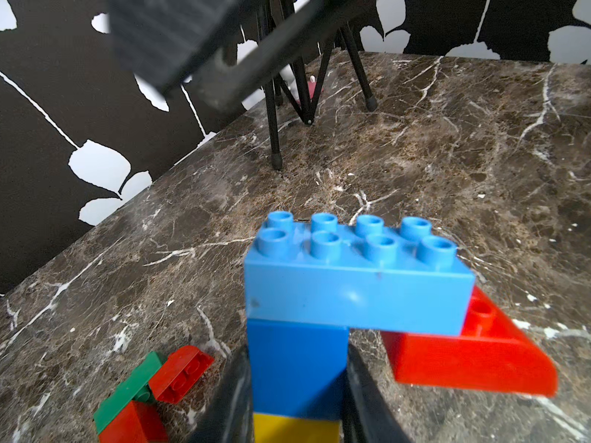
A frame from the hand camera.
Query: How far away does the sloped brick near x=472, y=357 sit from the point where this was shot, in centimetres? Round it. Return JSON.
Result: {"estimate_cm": 7}
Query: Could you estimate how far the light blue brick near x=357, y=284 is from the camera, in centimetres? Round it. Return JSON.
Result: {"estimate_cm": 7}
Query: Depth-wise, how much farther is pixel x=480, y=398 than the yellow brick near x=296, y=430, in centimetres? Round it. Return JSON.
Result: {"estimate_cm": 11}
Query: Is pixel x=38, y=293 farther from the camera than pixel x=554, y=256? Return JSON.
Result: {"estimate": true}
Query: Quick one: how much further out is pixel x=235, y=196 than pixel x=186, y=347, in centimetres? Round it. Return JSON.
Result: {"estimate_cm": 16}
